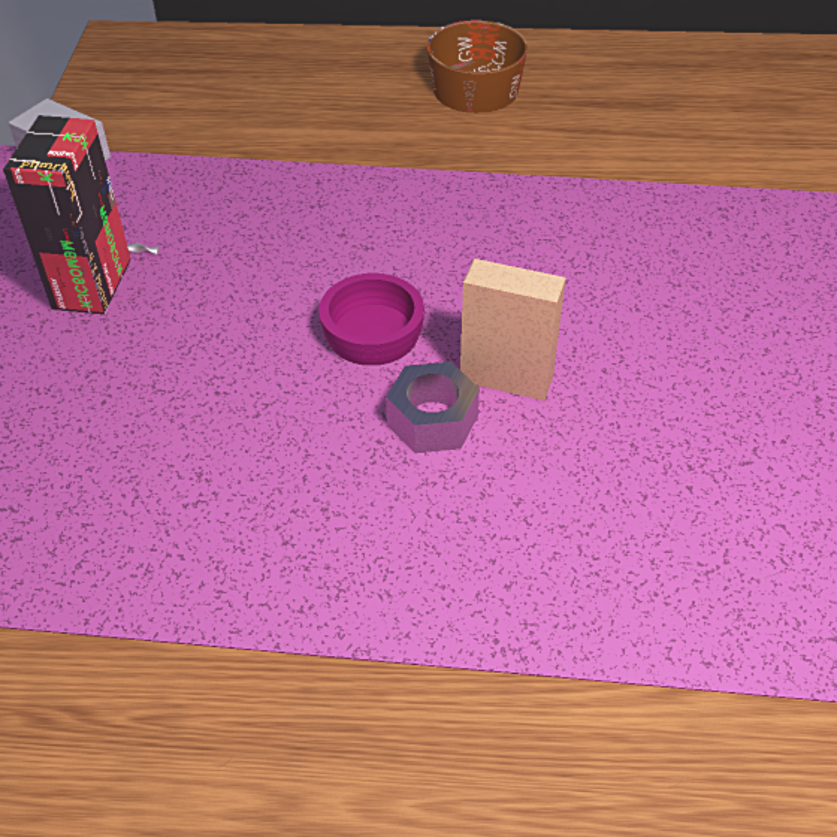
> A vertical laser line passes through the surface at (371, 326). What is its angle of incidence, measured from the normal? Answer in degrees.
0
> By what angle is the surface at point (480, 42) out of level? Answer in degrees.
83
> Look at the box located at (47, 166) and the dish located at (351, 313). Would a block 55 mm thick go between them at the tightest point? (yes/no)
yes
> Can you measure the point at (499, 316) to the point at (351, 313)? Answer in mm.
103
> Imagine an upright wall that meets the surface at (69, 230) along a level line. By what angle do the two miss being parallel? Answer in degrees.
0
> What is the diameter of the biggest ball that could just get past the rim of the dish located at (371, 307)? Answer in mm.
44
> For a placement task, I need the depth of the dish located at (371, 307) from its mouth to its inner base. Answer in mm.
16
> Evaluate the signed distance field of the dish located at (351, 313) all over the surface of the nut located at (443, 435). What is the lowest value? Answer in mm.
20
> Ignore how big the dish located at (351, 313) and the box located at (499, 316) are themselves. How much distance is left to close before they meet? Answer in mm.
26
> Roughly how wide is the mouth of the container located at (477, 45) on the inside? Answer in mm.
61
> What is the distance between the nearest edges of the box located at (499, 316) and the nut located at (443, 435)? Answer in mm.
7
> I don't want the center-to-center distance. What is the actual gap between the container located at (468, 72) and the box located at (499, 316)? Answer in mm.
219
